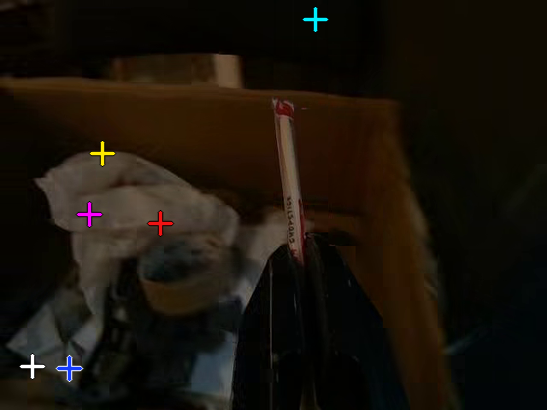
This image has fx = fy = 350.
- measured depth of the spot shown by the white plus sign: 34.6 centimetres
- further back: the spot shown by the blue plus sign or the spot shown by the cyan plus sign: the spot shown by the cyan plus sign
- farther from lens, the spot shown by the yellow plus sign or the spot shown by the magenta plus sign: the spot shown by the yellow plus sign
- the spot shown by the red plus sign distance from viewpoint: 34.3 centimetres
